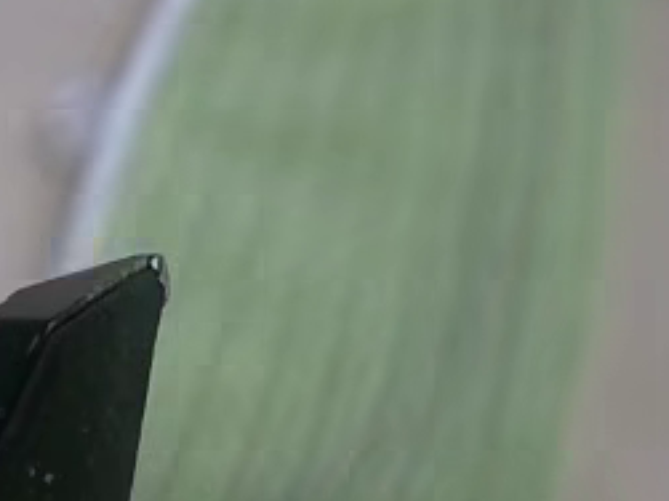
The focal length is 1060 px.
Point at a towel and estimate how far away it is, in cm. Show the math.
Pixel: (382, 129)
Edge pixels: (69, 239), (593, 304)
Span in pixels = √((593 − 69)² + (304 − 239)²) = 528 px
Actual span ≈ 11.1 cm
Distance from the camera = focal length × actual span / span in pixels = 1060 × 11.1 / 528 = 22.3 cm
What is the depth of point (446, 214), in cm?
22.7
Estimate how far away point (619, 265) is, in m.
0.22
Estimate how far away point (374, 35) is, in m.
0.26
